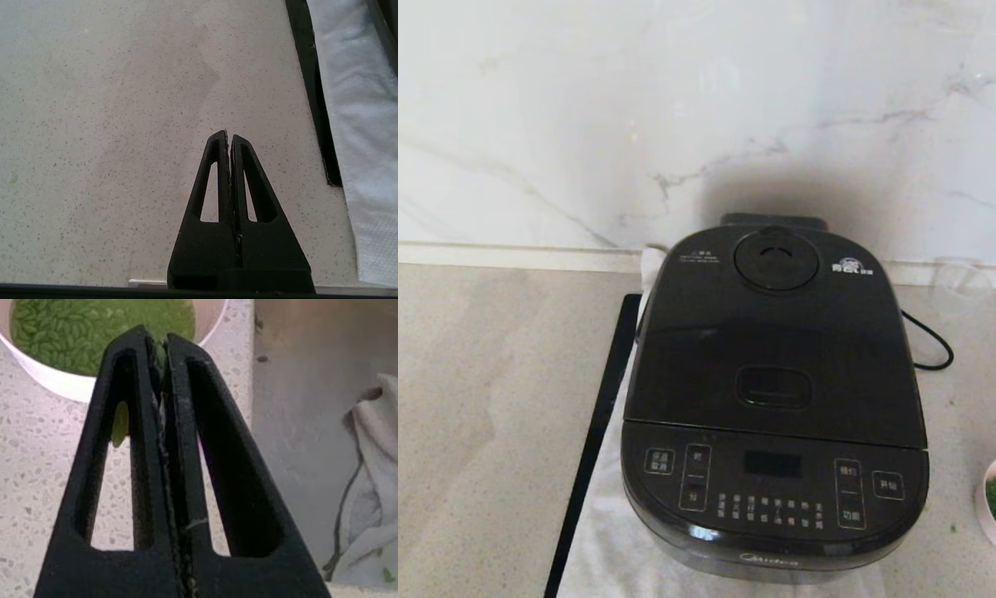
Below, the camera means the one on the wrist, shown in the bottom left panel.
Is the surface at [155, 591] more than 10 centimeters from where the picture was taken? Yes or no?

no

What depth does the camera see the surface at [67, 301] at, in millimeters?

336 millimeters

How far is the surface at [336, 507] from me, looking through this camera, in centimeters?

55.3 centimeters

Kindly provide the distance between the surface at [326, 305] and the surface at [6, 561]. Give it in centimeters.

46.9 centimeters

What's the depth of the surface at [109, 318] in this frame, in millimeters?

334 millimeters

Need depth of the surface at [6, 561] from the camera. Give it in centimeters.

29.8 centimeters

